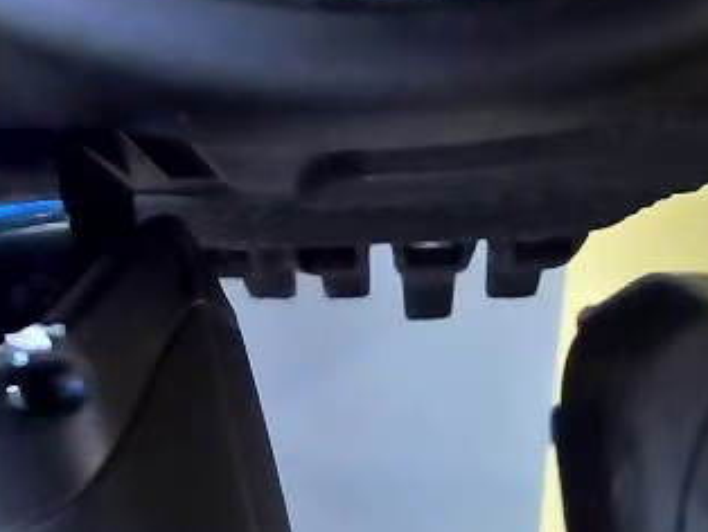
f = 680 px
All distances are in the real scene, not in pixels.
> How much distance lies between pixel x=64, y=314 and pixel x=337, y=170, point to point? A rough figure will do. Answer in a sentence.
It's about 0.03 m.
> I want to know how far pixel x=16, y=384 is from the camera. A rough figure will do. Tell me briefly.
0.04 m, roughly.
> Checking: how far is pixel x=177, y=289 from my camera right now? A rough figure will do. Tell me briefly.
Roughly 0.06 m.
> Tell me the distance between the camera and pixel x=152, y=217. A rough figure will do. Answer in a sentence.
I'd say 0.07 m.
